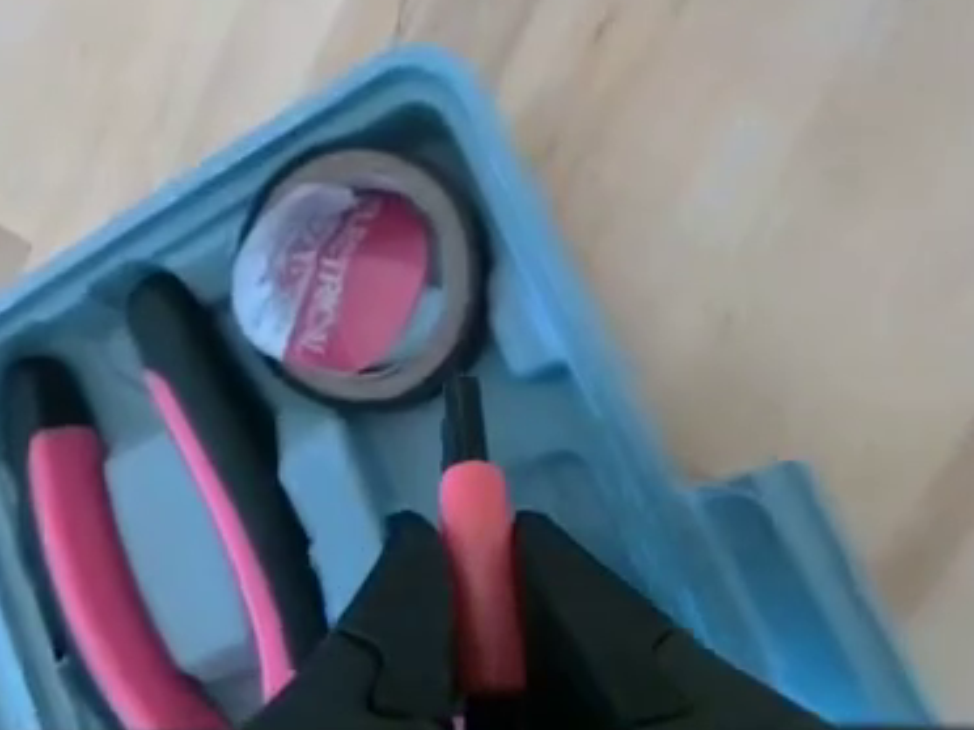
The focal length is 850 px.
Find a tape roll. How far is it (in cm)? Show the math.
Pixel: (362, 244)
Opposite edges: (358, 150), (358, 404)
Apparent size = 404 - 150 = 254 px
True size: about 4.0 cm
Depth = focal length * true size / apparent size = 850 * 4.0 / 254 = 13.4 cm
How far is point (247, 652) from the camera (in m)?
0.145
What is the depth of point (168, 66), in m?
0.179
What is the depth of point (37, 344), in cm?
15.8
